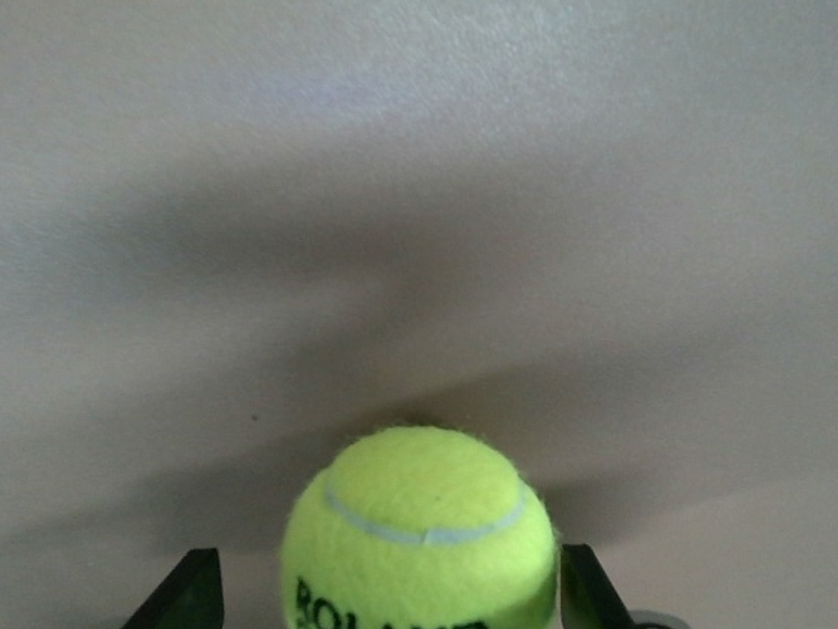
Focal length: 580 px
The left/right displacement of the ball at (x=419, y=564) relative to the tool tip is 0.8cm to the right.
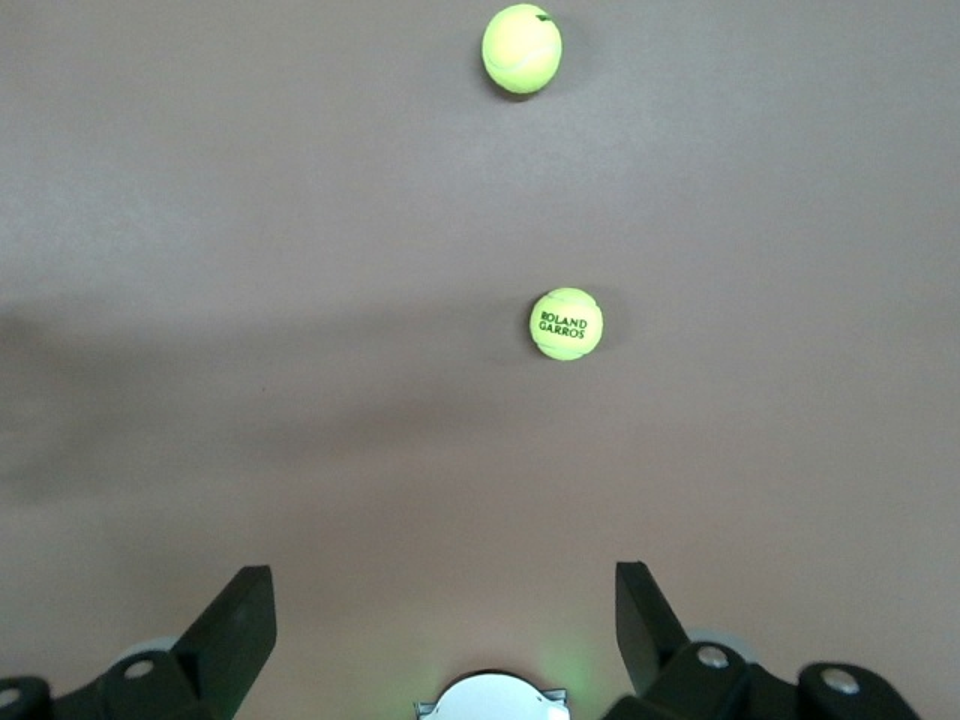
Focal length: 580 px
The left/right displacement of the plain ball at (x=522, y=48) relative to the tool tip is 4.6cm to the right.
